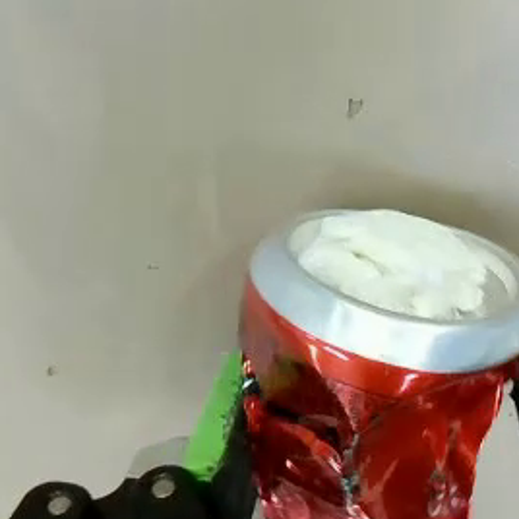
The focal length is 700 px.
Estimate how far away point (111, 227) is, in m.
0.145
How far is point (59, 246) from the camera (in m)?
0.148
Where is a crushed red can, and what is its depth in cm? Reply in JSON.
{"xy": [372, 403], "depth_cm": 10.7}
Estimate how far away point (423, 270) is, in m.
0.118
